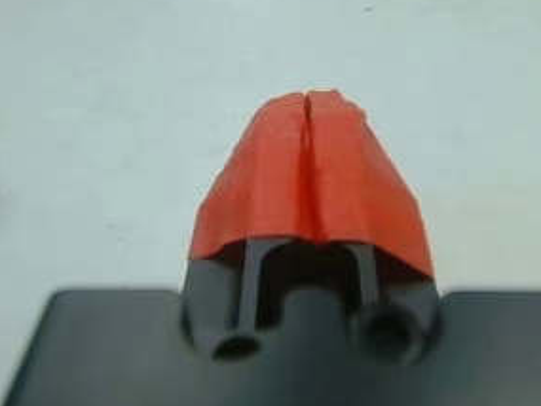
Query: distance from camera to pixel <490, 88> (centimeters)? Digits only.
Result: 20.2
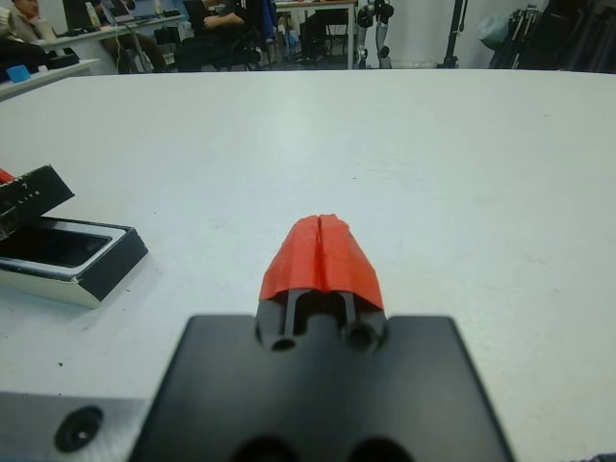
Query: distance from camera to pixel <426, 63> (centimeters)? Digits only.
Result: 268.9
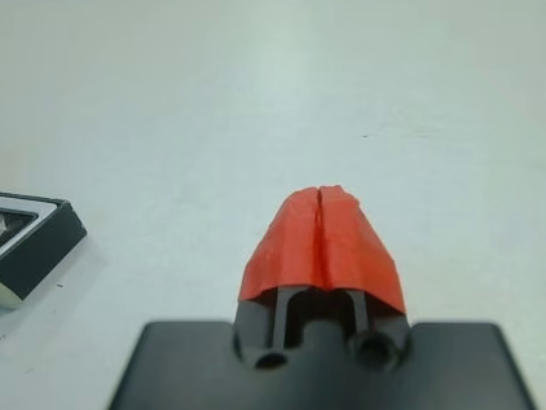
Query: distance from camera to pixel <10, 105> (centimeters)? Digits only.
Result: 37.2
